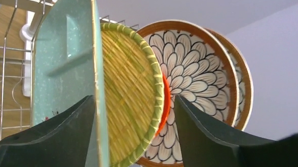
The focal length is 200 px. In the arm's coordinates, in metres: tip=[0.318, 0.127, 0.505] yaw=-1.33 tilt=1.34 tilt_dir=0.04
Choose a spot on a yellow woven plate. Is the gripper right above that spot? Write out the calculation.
Yellow woven plate: at (128, 102)
Where the gripper would land: (109, 107)
Gap right in the picture ~ 0.042 m
Gap up in the picture ~ 0.016 m
Picture right, in the arm's axes = (cos(yaw), sin(yaw)) = (cos(-1.33), sin(-1.33)) = (0.238, -0.971)
Picture up, in the arm's axes = (-sin(yaw), cos(yaw)) = (0.971, 0.238)
Move = gap right * picture right + gap up * picture up = 0.042 * (0.238, -0.971) + 0.016 * (0.971, 0.238) = (0.026, -0.037) m
Goal = tip + move = (0.318, 0.127) + (0.026, -0.037) = (0.344, 0.090) m
Distance to move = sqrt(0.026**2 + (-0.037)**2) = 0.045 m
Lined up (within 0.02 m)? 0.045 >= 0.02, so no
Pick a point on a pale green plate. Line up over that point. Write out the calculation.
Pale green plate: at (64, 77)
Where the gripper would land: (109, 107)
Gap right in the picture ~ -0.018 m
Gap up in the picture ~ 0.045 m
Picture right, in the arm's axes = (cos(yaw), sin(yaw)) = (cos(-1.33), sin(-1.33)) = (0.238, -0.971)
Picture up, in the arm's axes = (-sin(yaw), cos(yaw)) = (0.971, 0.238)
Move = gap right * picture right + gap up * picture up = -0.018 * (0.238, -0.971) + 0.045 * (0.971, 0.238) = (0.039, 0.028) m
Goal = tip + move = (0.318, 0.127) + (0.039, 0.028) = (0.357, 0.155) m
Distance to move = sqrt(0.039**2 + 0.028**2) = 0.048 m
Lined up to begin with (within 0.02 m)? 0.048 >= 0.02, so no
